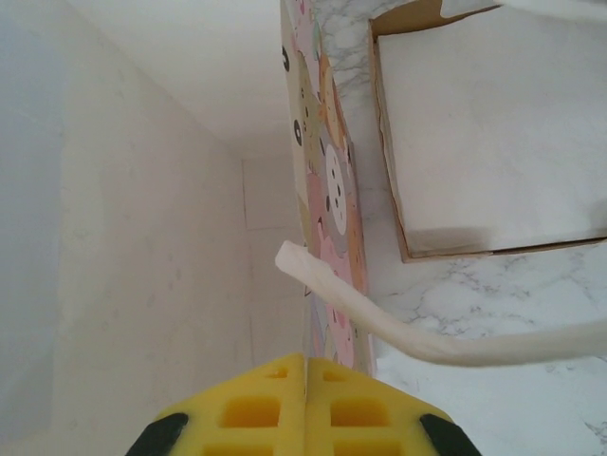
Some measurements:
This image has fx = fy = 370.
**Camera distance of the flat cardboard box at (484, 142), in inches?**
12.1 inches.

**Could you check if point (478, 390) is closer to the camera than 7 inches? Return a boolean.**
False

**Please tell me the depth of point (361, 388) as seen from the camera. In inches, please.**
2.9 inches.

**Is point (260, 413) nearer than 4 inches to the camera or not? Return a boolean.**
True

**Report the point-to-point distance between the flat cardboard box at (484, 142) and point (332, 51). In inches, please.**
6.8 inches.

**I'm trying to tell which is farther from the camera, point (279, 396) or point (252, 222).**
Point (252, 222).

**So how far away from us is point (332, 51) in this picture, in inches?**
14.6 inches.

